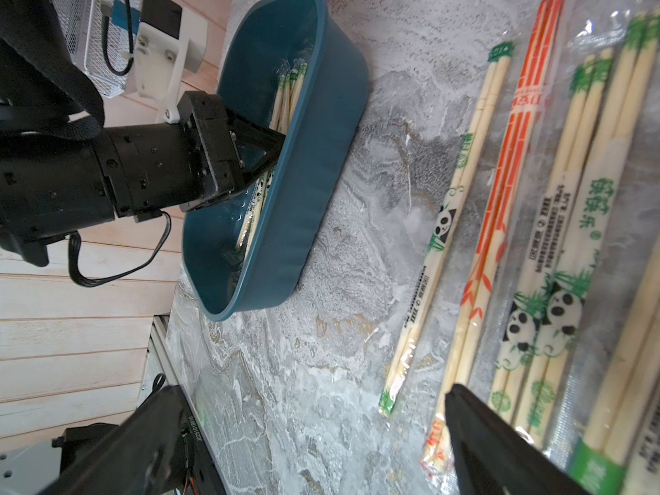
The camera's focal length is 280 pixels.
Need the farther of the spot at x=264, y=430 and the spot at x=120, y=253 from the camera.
The spot at x=120, y=253
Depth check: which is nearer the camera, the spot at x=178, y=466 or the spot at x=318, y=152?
The spot at x=318, y=152
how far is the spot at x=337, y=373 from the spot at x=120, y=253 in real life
Approximately 52.1 centimeters
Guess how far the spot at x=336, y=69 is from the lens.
Approximately 17.9 centimeters
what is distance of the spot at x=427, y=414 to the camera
Approximately 15.9 centimeters
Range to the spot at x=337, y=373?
Approximately 20.9 centimeters
